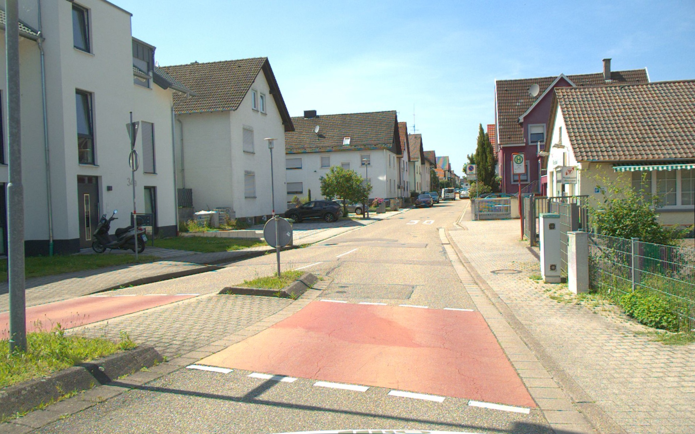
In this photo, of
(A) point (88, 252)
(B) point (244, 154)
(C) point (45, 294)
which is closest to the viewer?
(C) point (45, 294)

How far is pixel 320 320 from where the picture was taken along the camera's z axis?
8.45 metres

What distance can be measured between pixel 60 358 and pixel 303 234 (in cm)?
2599

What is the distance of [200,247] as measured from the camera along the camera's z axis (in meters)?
21.9

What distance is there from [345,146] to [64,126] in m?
50.7

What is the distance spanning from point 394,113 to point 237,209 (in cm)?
3926

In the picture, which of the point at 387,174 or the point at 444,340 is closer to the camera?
the point at 444,340

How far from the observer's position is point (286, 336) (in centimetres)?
735

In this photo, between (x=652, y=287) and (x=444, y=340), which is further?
(x=652, y=287)

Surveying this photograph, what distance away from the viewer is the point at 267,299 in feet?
33.4

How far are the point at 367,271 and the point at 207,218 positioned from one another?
20.5 meters

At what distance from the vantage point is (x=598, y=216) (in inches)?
445

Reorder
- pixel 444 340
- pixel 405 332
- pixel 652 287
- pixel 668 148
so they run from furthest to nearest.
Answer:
1. pixel 668 148
2. pixel 652 287
3. pixel 405 332
4. pixel 444 340

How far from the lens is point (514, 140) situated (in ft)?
149

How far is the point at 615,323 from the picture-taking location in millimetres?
8105

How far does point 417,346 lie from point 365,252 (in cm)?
1220

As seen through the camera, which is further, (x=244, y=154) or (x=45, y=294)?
(x=244, y=154)

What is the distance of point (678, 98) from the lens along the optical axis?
2645cm

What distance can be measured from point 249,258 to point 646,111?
18.6 meters

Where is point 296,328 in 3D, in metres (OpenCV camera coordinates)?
(-0.78, 1.50, 8.00)

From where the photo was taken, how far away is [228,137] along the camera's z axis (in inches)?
1402

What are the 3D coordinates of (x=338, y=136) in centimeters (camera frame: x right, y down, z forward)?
(-175, -876, 7018)

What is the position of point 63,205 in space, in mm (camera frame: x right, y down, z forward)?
(-9421, -249, 19036)
